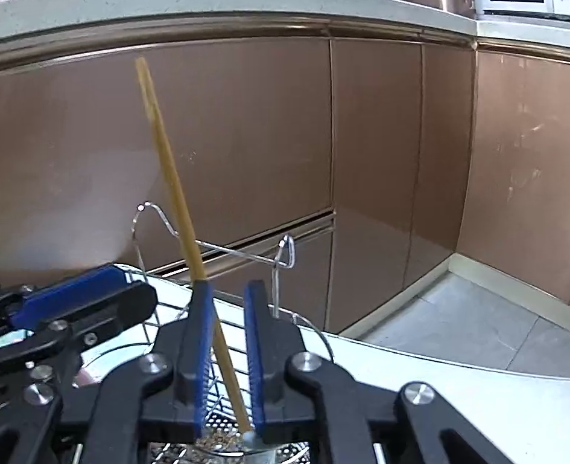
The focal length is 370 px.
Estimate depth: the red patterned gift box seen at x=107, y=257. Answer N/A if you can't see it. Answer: N/A
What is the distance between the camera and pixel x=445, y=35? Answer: 72.5 centimeters
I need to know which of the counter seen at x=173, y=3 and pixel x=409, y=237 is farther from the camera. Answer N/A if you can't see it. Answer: pixel x=409, y=237
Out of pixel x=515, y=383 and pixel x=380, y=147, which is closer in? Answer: pixel x=515, y=383
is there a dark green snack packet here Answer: nope
